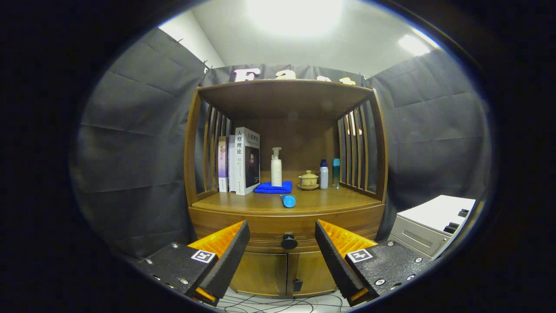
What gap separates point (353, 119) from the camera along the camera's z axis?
47.9cm

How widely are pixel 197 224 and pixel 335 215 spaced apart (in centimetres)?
36.1

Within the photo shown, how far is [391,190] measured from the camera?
0.916 metres

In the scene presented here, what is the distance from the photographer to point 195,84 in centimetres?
90.9

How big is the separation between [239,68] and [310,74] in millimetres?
674

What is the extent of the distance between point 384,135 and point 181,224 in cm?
122.3

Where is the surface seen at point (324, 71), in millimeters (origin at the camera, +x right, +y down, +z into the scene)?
(431, -1029, 1092)

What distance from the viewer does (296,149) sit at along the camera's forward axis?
676mm

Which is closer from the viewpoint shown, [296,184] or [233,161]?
[233,161]

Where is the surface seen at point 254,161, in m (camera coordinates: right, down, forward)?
(-0.109, -0.003, 0.567)

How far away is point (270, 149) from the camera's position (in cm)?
67.3

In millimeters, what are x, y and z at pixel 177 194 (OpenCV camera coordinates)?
(-713, 251, 762)

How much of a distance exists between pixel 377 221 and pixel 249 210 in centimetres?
36.1

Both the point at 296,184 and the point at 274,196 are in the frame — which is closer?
the point at 274,196

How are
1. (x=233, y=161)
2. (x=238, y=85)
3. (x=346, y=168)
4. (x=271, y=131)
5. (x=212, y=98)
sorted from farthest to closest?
1. (x=271, y=131)
2. (x=346, y=168)
3. (x=233, y=161)
4. (x=212, y=98)
5. (x=238, y=85)

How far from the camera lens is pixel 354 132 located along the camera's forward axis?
526 mm

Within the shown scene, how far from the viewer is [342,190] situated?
1.708 ft

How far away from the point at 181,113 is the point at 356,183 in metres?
1.228

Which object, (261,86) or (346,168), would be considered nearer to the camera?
(261,86)

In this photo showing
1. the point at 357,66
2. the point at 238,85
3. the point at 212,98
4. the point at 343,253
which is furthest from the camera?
the point at 357,66

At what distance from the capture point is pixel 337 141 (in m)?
0.677

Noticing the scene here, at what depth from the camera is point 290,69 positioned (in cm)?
106.8

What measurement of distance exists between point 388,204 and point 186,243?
5.494 feet
